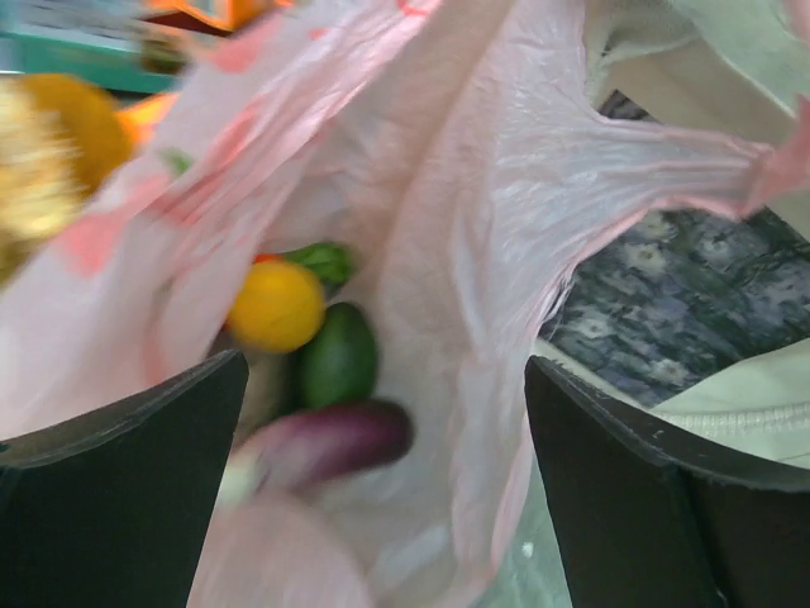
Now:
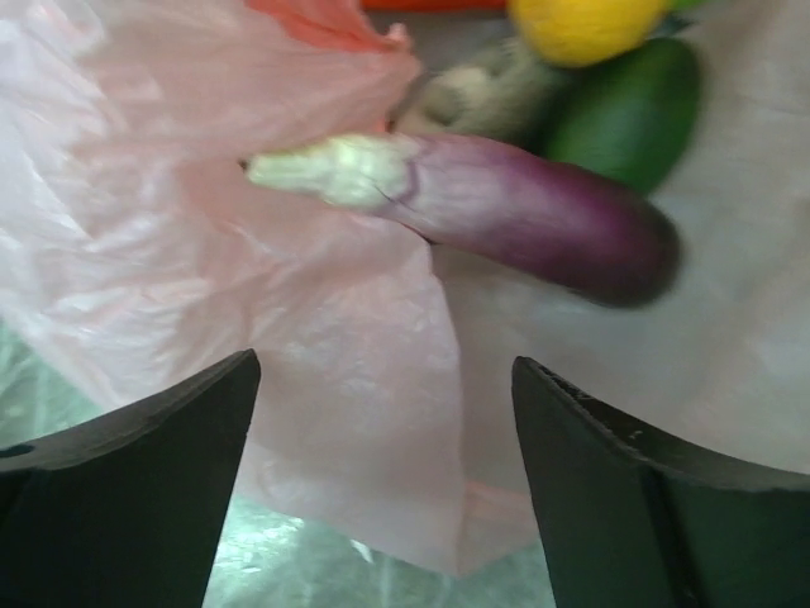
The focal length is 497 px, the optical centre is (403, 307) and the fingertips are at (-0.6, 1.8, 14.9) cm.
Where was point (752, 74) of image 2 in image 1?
[388, 319]
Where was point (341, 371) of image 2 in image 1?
out of view
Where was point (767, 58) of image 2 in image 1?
[389, 312]
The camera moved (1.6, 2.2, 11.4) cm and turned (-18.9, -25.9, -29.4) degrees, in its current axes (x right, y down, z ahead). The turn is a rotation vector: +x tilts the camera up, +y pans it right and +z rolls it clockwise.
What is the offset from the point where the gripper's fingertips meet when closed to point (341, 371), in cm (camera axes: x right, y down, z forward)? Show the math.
Match in image 1: out of view, so can't triangulate
Depth ≈ 15.1 cm
Right of the camera = (x − centre x) × depth / focal length = (341 − 403) × 15.1 / 497 = -1.9 cm
Down from the camera = (y − centre y) × depth / focal length = (371 − 307) × 15.1 / 497 = 1.9 cm
Offset = (right, down, depth) − fingertips = (-1.9, 1.9, 15.1) − (-0.6, 1.8, 14.9) = (-1.3, 0.1, 0.2) cm
Between the fingers? yes
